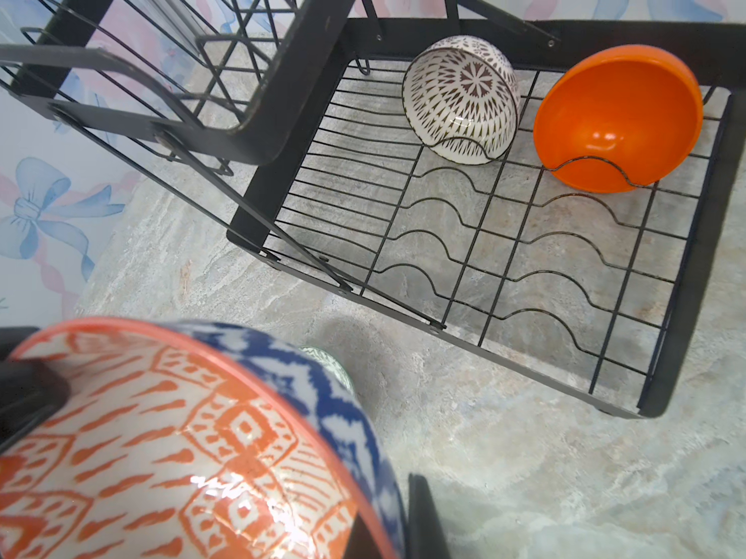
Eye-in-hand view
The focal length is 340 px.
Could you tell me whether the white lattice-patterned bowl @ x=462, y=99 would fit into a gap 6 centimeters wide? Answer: No
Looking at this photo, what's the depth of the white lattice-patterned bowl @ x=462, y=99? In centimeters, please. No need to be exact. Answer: 34 centimeters
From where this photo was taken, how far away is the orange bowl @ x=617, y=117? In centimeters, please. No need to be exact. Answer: 28 centimeters
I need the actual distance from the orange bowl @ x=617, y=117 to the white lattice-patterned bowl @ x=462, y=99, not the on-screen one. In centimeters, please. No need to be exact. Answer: 14 centimeters
